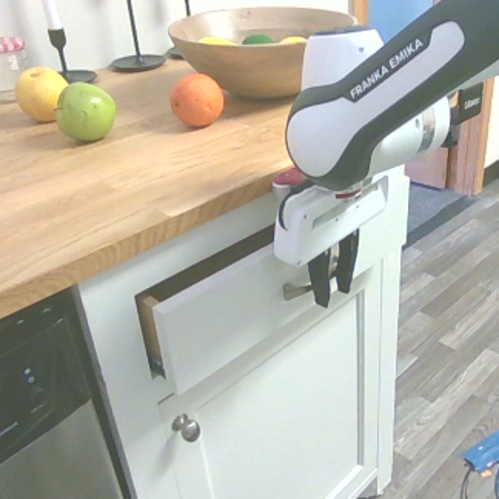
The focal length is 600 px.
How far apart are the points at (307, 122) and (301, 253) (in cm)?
19.2
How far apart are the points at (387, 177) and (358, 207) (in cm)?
6.1
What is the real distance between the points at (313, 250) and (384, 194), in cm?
14.8
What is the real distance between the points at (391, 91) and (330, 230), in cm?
26.8
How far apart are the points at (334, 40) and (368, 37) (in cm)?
3.7
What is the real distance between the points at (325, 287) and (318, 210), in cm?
12.8
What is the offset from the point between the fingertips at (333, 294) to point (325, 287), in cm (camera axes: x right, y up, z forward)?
-1.0, 1.5, -3.8
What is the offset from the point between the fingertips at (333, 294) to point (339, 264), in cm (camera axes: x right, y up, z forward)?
0.8, 4.2, -0.8
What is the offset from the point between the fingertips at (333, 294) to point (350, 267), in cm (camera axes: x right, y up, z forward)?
2.3, 3.8, -0.7
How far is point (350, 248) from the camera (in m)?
0.791
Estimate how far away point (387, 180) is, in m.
0.791
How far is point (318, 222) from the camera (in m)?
0.704
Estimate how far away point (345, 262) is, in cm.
79.7
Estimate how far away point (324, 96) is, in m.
0.536
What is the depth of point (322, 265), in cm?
75.4
